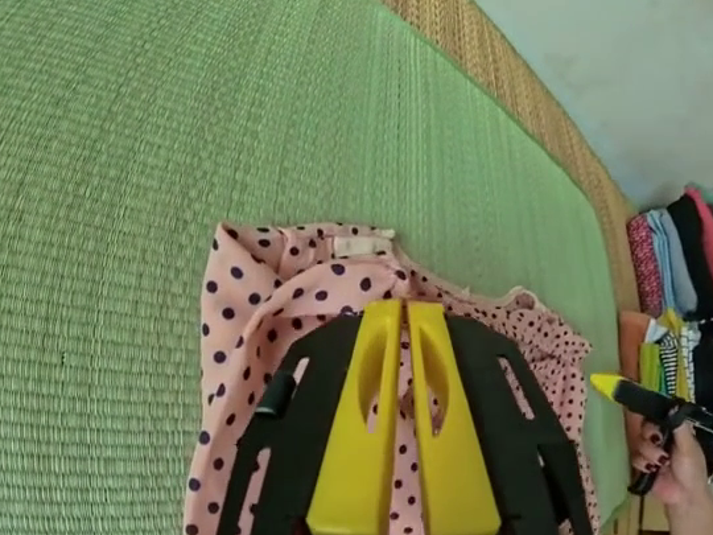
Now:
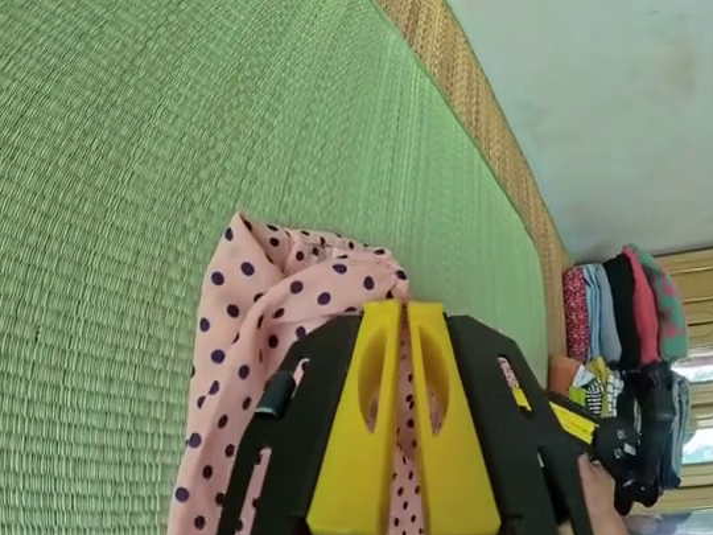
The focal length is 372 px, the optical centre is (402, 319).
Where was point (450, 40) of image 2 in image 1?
[452, 3]
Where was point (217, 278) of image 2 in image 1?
[211, 286]
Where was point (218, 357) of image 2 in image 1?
[220, 358]
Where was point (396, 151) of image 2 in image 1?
[402, 127]
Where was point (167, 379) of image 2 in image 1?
[180, 383]
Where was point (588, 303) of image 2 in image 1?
[656, 251]
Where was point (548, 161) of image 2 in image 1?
[589, 109]
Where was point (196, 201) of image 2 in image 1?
[188, 219]
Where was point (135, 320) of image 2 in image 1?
[145, 334]
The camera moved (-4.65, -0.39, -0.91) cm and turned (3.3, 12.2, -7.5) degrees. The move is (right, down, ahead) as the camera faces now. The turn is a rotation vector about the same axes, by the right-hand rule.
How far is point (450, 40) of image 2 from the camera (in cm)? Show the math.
In image 1: (452, 3)
Lens distortion: too large to triangulate
Depth ≈ 57.0 cm
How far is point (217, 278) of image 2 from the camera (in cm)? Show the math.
In image 1: (211, 286)
Lens distortion: too large to triangulate
Depth ≈ 17.6 cm
